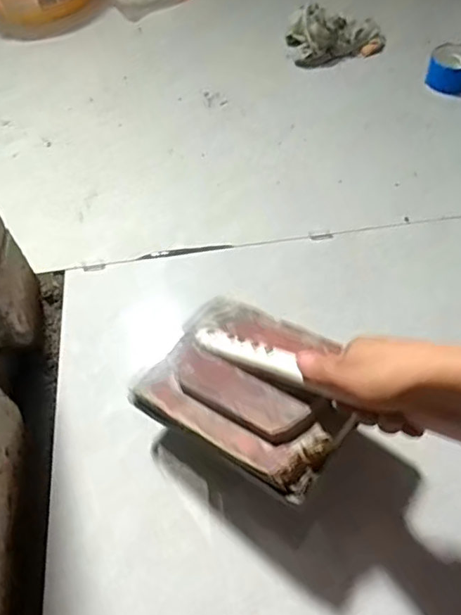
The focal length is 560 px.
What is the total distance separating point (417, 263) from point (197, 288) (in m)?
0.294

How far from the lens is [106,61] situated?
1.047 metres

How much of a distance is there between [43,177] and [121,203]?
138mm

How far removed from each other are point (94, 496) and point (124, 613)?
0.124m

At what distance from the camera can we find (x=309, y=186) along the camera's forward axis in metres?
0.836

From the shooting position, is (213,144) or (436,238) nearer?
(436,238)

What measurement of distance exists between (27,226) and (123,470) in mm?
399

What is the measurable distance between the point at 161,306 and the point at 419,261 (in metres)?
0.350

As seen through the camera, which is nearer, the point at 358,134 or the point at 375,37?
the point at 358,134

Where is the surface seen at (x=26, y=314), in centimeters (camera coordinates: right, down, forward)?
(-25.8, 0.9, 71.2)

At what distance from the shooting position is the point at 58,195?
0.860 metres

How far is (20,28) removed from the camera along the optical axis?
113.1 centimetres

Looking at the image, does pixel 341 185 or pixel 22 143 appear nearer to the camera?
pixel 341 185

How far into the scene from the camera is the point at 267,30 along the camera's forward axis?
1051 millimetres

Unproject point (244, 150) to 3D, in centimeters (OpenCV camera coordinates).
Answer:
(2.3, -24.9, 89.2)

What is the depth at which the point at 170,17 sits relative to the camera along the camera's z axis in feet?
3.614

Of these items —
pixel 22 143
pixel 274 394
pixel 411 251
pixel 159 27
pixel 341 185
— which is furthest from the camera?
pixel 159 27

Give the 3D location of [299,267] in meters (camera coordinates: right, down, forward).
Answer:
(0.094, -0.054, 0.760)

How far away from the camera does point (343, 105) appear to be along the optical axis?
0.923 metres

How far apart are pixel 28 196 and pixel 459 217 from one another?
2.062ft

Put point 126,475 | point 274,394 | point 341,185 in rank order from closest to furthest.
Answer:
1. point 274,394
2. point 126,475
3. point 341,185

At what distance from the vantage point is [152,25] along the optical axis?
1.089 m

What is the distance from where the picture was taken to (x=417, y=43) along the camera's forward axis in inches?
38.76
